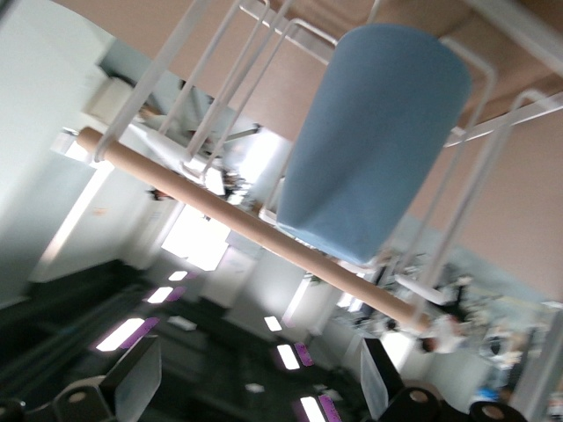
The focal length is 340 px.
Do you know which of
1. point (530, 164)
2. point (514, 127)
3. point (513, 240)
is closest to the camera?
point (514, 127)

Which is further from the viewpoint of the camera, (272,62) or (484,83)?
(272,62)

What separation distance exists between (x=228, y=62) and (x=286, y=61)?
99mm

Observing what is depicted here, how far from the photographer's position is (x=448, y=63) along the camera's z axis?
0.542ft

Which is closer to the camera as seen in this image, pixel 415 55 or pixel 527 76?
pixel 415 55

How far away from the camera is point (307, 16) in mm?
256

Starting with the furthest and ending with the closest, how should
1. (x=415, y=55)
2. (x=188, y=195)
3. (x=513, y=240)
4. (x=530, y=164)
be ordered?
(x=513, y=240) > (x=530, y=164) > (x=188, y=195) > (x=415, y=55)

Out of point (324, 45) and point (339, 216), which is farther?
point (324, 45)

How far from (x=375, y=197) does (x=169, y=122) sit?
192 mm

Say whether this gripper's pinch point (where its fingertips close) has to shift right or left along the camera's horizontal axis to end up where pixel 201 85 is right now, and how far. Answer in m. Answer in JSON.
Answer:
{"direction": "left", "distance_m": 0.116}

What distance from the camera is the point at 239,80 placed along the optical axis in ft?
0.838

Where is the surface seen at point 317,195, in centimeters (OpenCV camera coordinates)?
(1.6, -0.9, 16.8)

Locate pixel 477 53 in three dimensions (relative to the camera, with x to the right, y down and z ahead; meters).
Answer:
(0.119, -0.100, 0.208)

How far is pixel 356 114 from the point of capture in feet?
0.550

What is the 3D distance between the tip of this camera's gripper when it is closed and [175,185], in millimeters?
101

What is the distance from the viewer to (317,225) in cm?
16.7

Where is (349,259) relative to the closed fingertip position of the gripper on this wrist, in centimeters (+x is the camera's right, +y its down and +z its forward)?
(4.3, -4.0, 0.8)

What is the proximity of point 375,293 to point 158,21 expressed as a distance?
384 millimetres

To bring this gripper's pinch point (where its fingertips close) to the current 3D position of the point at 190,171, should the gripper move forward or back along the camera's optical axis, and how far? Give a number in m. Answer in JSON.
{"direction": "forward", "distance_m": 0.082}

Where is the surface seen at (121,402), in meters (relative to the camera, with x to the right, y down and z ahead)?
(-0.054, 0.062, 0.113)

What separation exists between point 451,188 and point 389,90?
29.6 cm

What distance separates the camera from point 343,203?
0.546ft

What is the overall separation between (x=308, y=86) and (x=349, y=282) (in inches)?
9.13

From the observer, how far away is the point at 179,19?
36.4cm

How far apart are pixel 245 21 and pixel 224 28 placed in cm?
5.2

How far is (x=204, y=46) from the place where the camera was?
39.0 centimetres

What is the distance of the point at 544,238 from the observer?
41.2 centimetres
